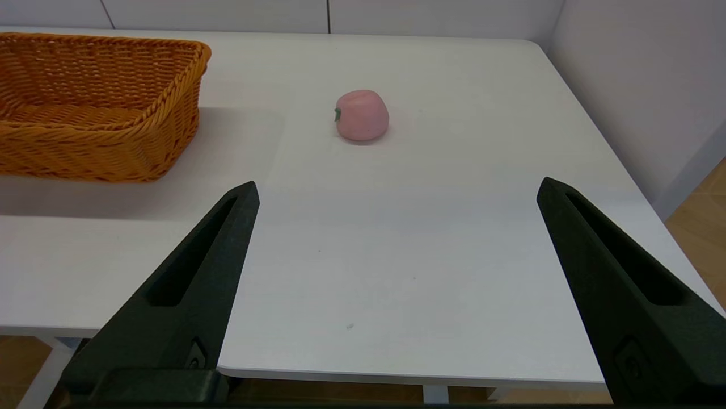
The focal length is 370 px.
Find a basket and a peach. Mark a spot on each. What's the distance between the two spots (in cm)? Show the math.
Basket: pixel (97, 102), depth ≈ 45.4 cm
Peach: pixel (362, 115), depth ≈ 40.0 cm
Offset in the image plane ≈ 33.3 cm
Depth offset = 45.4 - 40.0 = 5.4 cm
Distance = √(offset in the image plane² + depth offset²) = √(33.3² + 5.4²) = 33.7 cm
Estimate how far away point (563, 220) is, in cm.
10.8
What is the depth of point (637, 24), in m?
0.415
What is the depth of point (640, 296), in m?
0.077
